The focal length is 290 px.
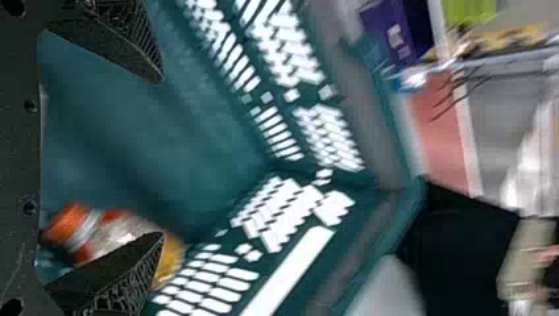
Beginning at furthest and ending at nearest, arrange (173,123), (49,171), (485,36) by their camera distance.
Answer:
1. (485,36)
2. (173,123)
3. (49,171)

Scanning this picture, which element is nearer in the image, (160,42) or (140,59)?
(140,59)

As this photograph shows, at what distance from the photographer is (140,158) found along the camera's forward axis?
1.199ft

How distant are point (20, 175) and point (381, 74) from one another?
23.7 cm

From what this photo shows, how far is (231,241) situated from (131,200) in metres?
0.141

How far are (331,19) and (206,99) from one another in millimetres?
242

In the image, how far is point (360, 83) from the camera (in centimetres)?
24.4

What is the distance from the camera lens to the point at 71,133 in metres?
0.317

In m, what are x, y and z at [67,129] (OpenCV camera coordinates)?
(-0.235, -0.030, 0.314)

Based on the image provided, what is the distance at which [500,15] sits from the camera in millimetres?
1543

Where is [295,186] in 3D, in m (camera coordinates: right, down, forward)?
(0.024, 0.043, 0.417)

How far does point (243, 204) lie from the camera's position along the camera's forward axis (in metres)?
0.450

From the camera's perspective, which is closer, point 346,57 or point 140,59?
point 140,59

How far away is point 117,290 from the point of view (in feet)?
0.423

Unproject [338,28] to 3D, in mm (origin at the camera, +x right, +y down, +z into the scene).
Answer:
(45, -100, 220)

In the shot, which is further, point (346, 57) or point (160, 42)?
point (160, 42)

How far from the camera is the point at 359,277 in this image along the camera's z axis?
0.257 meters

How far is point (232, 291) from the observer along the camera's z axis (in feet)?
1.044

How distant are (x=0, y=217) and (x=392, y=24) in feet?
5.266

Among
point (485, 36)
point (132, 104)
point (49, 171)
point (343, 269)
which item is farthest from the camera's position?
point (485, 36)

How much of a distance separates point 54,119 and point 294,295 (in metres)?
0.313

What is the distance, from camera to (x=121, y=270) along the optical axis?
0.443 ft

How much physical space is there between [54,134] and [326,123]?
0.295 meters
